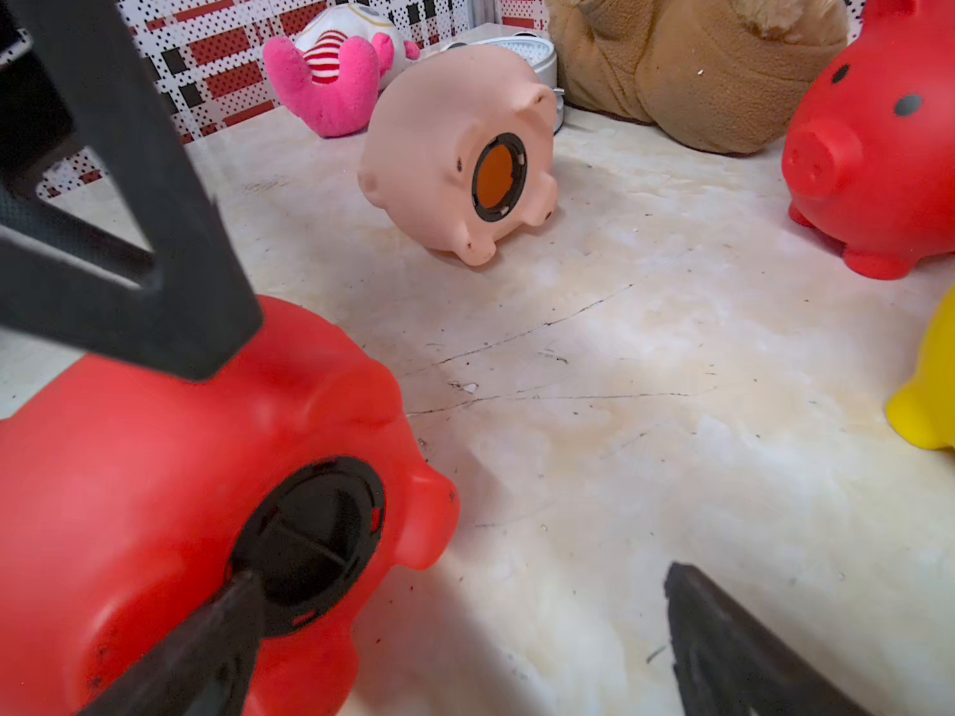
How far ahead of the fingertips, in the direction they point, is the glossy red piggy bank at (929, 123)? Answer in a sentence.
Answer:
Only counting the approach direction, the glossy red piggy bank at (929, 123) is forward of the fingertip plane by 0.135m.
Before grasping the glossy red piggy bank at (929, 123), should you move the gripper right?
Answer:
yes
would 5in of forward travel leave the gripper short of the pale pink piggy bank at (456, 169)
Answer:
yes
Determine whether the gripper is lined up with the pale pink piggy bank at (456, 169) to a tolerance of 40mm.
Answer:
no
